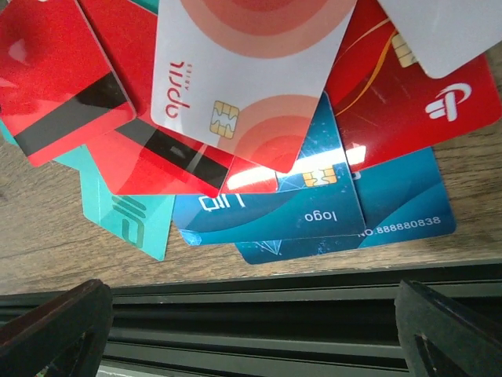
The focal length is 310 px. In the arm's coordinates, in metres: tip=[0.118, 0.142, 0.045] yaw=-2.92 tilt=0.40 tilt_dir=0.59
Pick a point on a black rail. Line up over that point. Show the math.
Black rail: pixel (251, 291)
Spot straight below the gripper: (286, 229)
Gap right in the picture ≈ -0.021 m
Gap up in the picture ≈ -0.062 m
Picture right, in the arm's axes = (cos(yaw), sin(yaw)) = (cos(-2.92), sin(-2.92)) = (-0.976, -0.220)
Picture up, in the arm's axes = (-sin(yaw), cos(yaw)) = (0.220, -0.976)
Move = gap right × picture right + gap up × picture up = -0.021 × (-0.976, -0.220) + (-0.062) × (0.220, -0.976) = (0.007, 0.065) m
Goal = tip + move = (0.118, 0.142) + (0.007, 0.065) = (0.125, 0.207) m
Distance to move = √(0.007² + 0.065²) = 0.065 m
Lined up already (within 0.02 m)? 0.065 ≥ 0.02, so no
